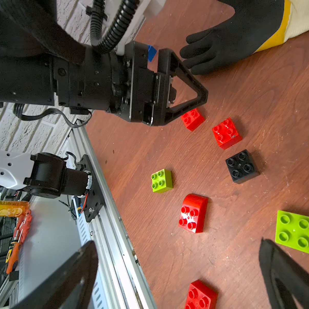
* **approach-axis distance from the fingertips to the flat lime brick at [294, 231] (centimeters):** 6.0
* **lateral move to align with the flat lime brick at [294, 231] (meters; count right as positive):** 0.114
